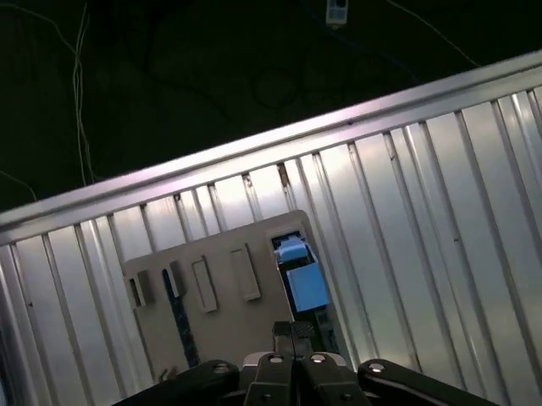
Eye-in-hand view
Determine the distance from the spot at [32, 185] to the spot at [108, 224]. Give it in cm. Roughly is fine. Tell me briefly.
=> The spot at [32, 185] and the spot at [108, 224] sit about 112 cm from each other.
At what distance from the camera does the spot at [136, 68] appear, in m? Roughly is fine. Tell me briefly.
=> The camera sees the spot at [136, 68] at a depth of 1.22 m.
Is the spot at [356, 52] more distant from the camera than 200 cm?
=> No
